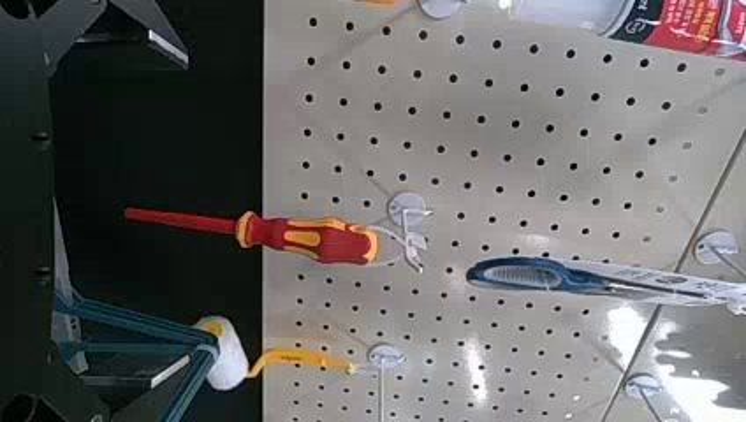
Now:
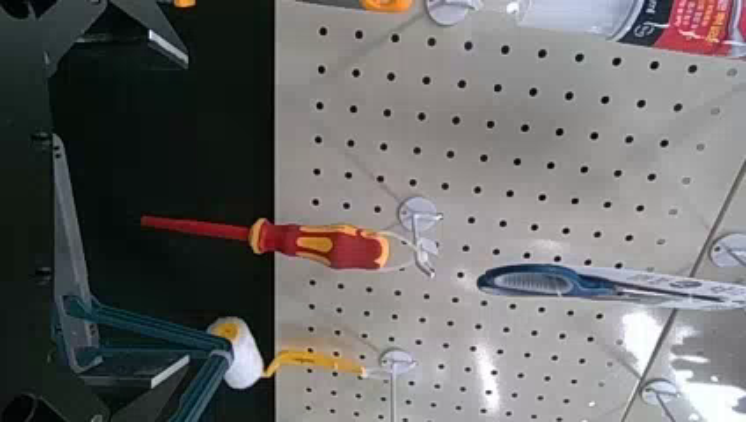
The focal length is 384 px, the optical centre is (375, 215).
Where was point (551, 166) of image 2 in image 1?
[541, 162]
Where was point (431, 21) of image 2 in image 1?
[424, 14]
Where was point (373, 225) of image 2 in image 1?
[363, 220]
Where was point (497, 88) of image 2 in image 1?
[488, 83]
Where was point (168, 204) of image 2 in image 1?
[153, 197]
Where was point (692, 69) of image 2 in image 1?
[681, 67]
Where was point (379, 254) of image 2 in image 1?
[367, 248]
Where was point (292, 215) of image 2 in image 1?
[280, 208]
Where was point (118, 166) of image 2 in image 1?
[102, 156]
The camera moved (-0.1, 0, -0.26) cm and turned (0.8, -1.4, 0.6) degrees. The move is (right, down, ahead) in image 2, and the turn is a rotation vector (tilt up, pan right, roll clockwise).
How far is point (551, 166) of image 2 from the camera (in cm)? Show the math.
In image 1: (541, 162)
Lens distortion: small
Corrected for the turn = (541, 162) rotated by (-0.8, 1.4, -0.6) degrees = (551, 165)
Parallax in y = 165 - 166 = -1 px, too small to triangulate
Depth: about 33.0 cm
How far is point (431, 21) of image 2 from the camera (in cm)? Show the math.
In image 1: (424, 14)
Lens distortion: small
Corrected for the turn = (424, 14) rotated by (-0.8, 1.4, -0.6) degrees = (431, 20)
Parallax in y = 20 - 21 = -1 px, too small to triangulate
Depth: about 29.5 cm
